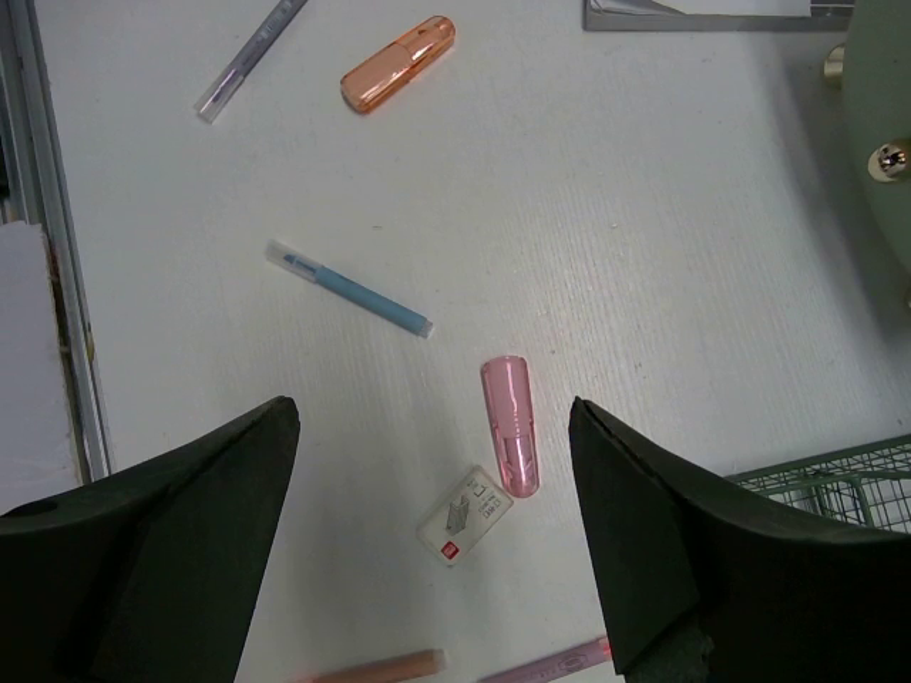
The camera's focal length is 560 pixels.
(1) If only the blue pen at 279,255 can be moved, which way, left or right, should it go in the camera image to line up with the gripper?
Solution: right
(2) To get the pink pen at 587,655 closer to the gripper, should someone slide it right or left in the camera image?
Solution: left
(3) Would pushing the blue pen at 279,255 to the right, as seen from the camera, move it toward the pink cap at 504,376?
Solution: yes
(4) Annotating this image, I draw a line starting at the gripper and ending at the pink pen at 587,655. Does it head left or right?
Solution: right
